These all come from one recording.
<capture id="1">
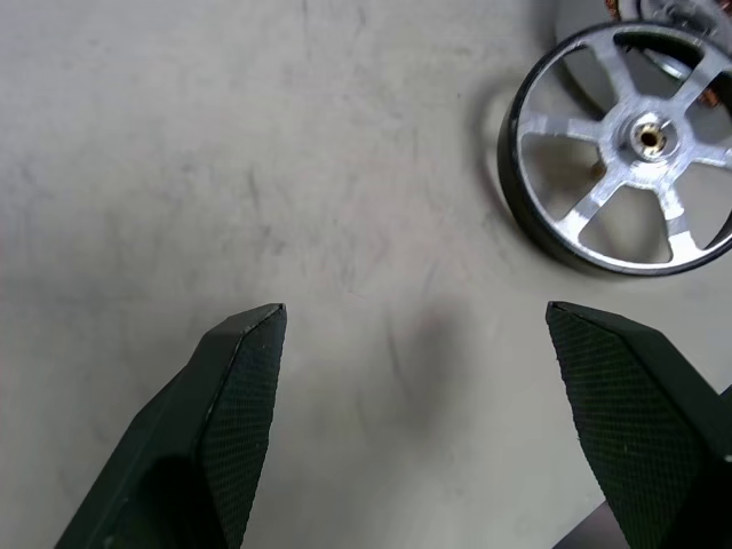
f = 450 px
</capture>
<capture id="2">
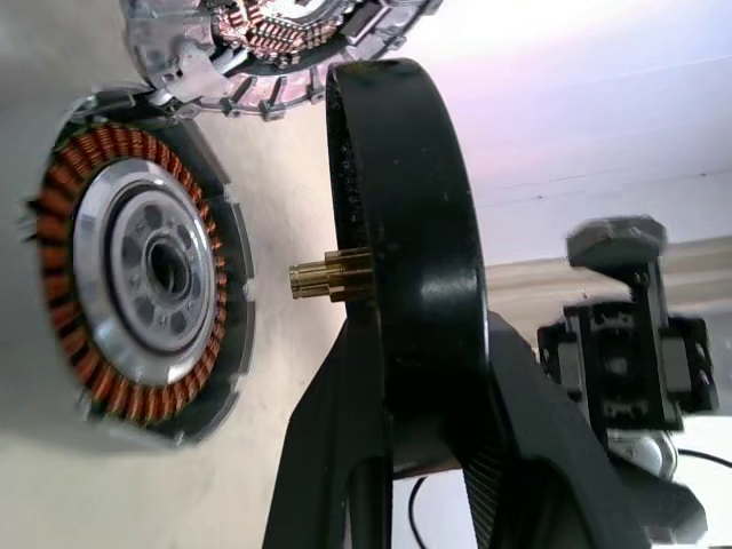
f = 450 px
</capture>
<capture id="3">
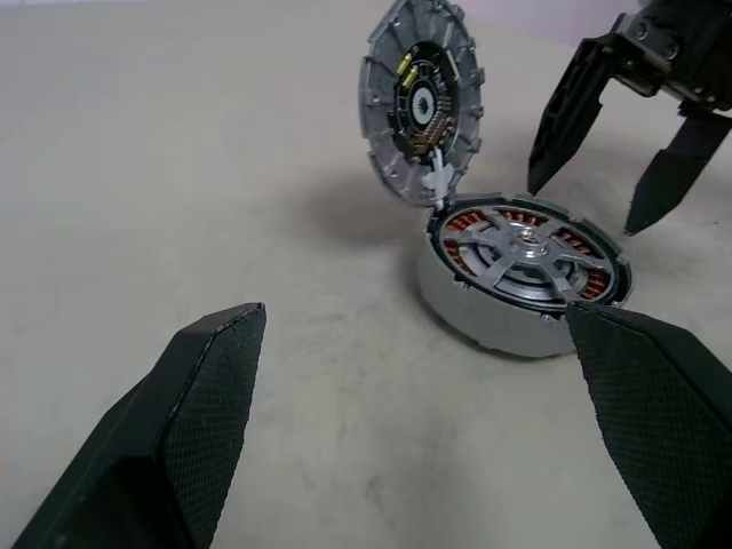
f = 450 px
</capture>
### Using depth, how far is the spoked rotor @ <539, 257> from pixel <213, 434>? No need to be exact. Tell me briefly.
Straight-line distance, the spoked rotor @ <539, 257> to pixel <213, 434>: 154 millimetres.

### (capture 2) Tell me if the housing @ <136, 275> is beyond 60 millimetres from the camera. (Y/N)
Y

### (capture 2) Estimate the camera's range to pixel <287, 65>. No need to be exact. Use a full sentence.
The camera sees pixel <287, 65> at a depth of 134 millimetres.

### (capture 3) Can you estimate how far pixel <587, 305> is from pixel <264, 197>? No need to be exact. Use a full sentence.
The direct distance between pixel <264, 197> and pixel <587, 305> works out to 187 millimetres.

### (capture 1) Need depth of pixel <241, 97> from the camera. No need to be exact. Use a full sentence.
The estimated depth of pixel <241, 97> from the camera is 145 millimetres.

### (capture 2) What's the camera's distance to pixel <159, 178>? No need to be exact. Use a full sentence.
From the lens, pixel <159, 178> is about 122 millimetres away.

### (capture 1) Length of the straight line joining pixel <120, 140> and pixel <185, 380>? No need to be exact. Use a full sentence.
The real-world distance between pixel <120, 140> and pixel <185, 380> is approximately 101 millimetres.

